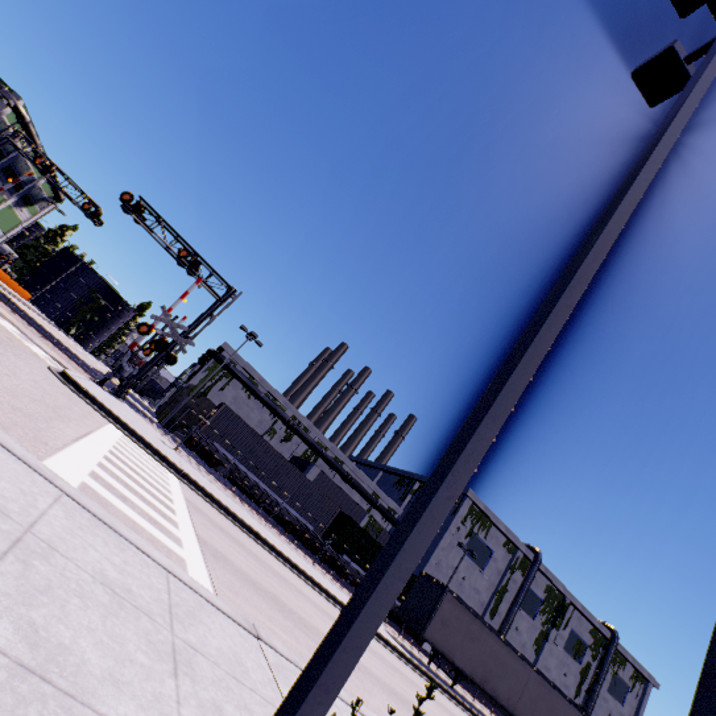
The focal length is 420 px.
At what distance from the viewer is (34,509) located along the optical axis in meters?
3.18

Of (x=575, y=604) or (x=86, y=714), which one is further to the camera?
(x=575, y=604)

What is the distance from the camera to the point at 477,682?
23.6 meters

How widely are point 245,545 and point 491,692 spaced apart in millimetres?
19917

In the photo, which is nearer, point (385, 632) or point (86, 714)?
point (86, 714)

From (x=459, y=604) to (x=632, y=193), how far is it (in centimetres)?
2482

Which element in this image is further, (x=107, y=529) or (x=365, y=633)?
(x=107, y=529)

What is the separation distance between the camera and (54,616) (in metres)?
2.26

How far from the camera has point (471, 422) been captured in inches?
128

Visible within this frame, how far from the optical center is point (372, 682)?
917 cm

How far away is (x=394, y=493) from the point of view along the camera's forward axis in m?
59.8

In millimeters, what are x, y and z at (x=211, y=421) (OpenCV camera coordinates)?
(-10454, 4510, 30226)

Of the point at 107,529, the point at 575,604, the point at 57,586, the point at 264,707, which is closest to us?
the point at 57,586

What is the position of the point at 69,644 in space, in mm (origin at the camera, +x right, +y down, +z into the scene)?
(-1448, 1433, 2157)

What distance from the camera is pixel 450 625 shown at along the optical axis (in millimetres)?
23311

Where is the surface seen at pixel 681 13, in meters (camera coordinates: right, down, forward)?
(4.68, -4.99, 5.98)

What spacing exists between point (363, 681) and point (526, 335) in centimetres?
832

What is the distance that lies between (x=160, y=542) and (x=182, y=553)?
0.58 meters

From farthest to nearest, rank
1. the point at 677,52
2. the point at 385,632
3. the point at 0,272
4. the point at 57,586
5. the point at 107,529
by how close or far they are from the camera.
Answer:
1. the point at 0,272
2. the point at 385,632
3. the point at 677,52
4. the point at 107,529
5. the point at 57,586

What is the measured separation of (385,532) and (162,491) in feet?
130

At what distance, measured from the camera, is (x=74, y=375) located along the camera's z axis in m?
15.1

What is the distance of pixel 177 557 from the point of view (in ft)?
20.3

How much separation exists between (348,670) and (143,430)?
1694cm
